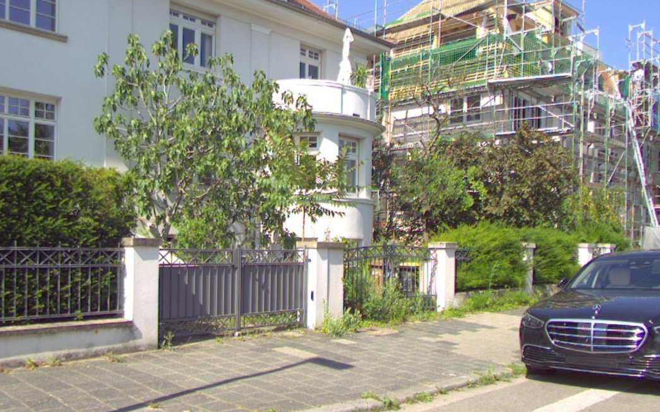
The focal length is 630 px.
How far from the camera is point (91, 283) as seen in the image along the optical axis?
23.8 feet

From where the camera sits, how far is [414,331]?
10412 mm

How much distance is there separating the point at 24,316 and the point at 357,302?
6094 mm

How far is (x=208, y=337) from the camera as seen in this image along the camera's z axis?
863 cm

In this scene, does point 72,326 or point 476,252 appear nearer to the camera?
point 72,326

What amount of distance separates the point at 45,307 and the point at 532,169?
1856 cm

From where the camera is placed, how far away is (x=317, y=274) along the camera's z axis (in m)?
10.1

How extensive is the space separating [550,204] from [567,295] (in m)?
15.0

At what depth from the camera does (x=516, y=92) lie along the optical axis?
97.6 ft

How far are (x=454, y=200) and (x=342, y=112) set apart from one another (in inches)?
195

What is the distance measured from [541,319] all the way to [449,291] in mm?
5161

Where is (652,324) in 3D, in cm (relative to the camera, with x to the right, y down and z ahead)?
(321, 118, 698)

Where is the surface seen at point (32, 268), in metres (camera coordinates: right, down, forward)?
(-3.53, 0.70, 6.99)

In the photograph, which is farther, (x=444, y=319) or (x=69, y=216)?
(x=444, y=319)

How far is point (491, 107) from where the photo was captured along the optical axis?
29.2m

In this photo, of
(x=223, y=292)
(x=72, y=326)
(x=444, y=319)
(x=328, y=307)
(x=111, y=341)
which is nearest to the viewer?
(x=72, y=326)

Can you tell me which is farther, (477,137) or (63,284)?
(477,137)

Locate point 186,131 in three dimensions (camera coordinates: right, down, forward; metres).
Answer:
(-2.77, -1.37, 11.89)

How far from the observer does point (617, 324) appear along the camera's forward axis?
23.9 feet

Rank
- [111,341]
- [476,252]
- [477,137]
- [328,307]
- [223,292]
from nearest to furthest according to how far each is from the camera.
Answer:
[111,341] < [223,292] < [328,307] < [476,252] < [477,137]

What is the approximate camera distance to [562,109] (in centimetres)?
2798

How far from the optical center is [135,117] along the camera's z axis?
15.5 metres

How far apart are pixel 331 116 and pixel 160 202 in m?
5.68
